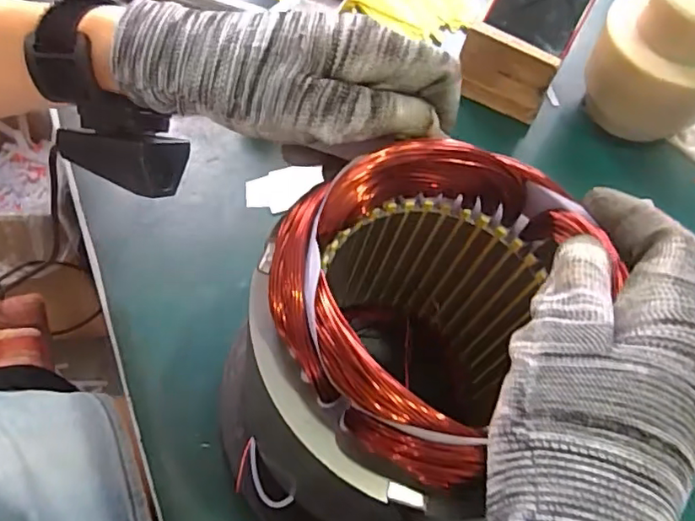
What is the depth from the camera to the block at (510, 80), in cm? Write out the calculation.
Opposite edges: (460, 53), (547, 93)
True span across the line of sight ≈ 8.1 cm
Apparent span = √((547 − 460)² + (93 − 53)²) = 96 px
Focal length ≈ 570 px
Distance from the camera = focal length × true span / apparent span = 570 × 8.1 / 96 = 48.1 cm
